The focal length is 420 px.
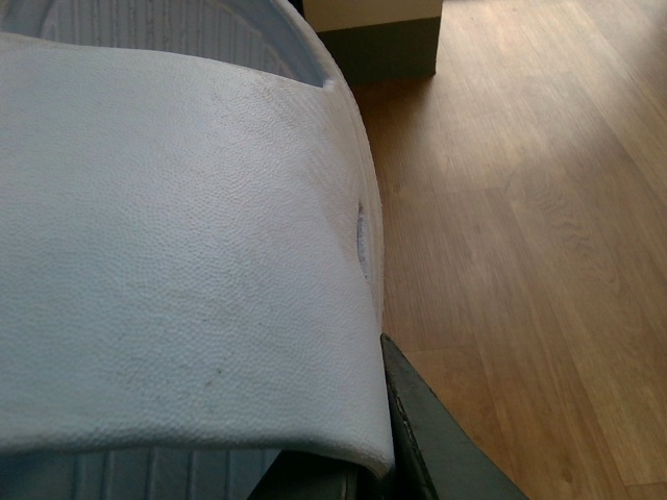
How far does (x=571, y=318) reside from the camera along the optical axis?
511mm

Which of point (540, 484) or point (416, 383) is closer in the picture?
point (416, 383)

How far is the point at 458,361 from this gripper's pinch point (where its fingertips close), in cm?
43.0

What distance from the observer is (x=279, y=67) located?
0.363 ft

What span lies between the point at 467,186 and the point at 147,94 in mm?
627

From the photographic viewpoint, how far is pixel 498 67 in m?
0.82

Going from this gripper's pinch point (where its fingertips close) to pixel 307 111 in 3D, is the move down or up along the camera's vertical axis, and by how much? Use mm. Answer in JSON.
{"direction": "up", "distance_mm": 51}

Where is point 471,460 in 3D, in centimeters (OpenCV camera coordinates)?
(2.0, 3.0, 6.1)

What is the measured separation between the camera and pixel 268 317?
0.06m

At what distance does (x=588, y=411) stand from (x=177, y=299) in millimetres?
516

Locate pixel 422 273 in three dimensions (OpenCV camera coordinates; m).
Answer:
(0.119, 0.025, 0.559)

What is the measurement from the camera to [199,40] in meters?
0.12

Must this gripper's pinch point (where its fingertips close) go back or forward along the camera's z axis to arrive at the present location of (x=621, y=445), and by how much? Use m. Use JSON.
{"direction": "forward", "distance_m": 0.325}

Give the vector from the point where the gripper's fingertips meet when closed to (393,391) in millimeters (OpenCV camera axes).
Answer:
(2, 1, -29)

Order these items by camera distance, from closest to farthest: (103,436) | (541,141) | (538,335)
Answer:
(103,436), (538,335), (541,141)

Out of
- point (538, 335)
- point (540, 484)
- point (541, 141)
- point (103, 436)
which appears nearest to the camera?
point (103, 436)

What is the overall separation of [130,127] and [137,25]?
0.07 m

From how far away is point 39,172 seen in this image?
6.1cm

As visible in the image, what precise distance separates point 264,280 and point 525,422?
0.48m

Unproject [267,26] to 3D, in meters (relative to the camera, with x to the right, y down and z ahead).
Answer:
(-0.017, -0.060, 0.108)

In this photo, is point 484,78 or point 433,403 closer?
point 433,403

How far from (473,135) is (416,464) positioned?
726mm

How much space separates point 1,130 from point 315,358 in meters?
0.06

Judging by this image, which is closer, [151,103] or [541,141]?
[151,103]

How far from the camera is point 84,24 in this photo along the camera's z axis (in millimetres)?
116

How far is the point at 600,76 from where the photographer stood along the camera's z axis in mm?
778

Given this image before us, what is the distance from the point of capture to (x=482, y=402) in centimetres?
46.4
